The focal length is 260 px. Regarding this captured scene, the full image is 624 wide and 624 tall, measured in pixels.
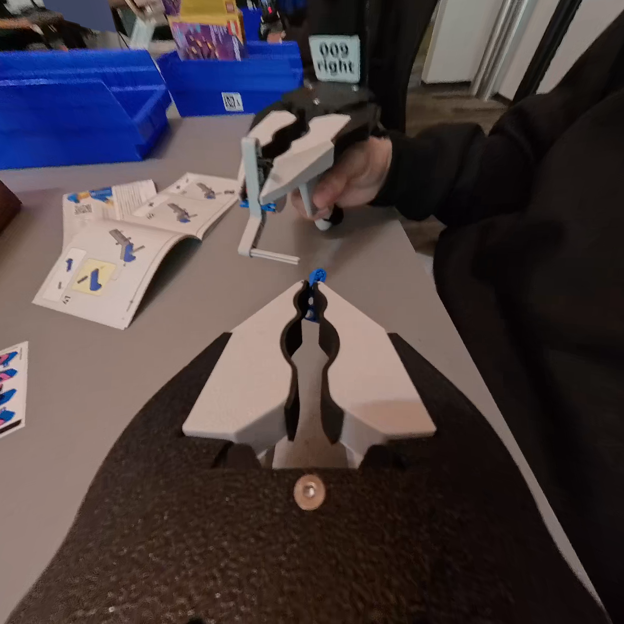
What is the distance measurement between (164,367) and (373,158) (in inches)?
9.95

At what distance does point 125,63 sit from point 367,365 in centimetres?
68.7

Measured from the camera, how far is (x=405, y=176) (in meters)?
0.286

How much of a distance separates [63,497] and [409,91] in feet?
13.779

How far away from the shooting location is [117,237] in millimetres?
258

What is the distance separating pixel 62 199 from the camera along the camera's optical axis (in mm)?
350

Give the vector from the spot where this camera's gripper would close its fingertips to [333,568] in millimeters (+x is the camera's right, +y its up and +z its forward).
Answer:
(3, -55, -112)

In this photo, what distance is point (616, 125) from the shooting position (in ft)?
0.632

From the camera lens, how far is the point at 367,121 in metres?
0.186

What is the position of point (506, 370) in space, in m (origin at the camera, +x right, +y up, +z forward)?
(0.151, -0.046, 0.203)

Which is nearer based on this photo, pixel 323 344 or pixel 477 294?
pixel 323 344

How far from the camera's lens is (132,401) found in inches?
7.30

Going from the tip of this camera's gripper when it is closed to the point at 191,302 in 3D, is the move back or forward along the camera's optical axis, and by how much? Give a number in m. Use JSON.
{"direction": "forward", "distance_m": 0.087}

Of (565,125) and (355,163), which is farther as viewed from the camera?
(565,125)

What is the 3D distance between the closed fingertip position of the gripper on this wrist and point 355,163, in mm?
130

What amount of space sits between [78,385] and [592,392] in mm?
350

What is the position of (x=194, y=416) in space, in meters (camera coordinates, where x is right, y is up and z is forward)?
(-0.030, -0.027, 0.068)

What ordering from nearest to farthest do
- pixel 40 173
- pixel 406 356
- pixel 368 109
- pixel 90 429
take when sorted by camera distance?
pixel 406 356, pixel 90 429, pixel 368 109, pixel 40 173

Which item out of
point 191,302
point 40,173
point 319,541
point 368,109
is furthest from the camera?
point 40,173

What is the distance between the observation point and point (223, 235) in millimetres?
299

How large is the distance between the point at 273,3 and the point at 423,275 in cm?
109.0

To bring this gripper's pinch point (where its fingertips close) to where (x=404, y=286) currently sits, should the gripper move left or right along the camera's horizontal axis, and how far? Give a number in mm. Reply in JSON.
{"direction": "right", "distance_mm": 88}

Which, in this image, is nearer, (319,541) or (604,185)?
(319,541)

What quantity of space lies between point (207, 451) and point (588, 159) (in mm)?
315

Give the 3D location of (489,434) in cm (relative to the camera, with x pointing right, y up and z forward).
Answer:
(4.4, -3.0, 6.4)

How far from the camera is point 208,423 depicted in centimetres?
6.6

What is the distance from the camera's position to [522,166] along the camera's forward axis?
290mm
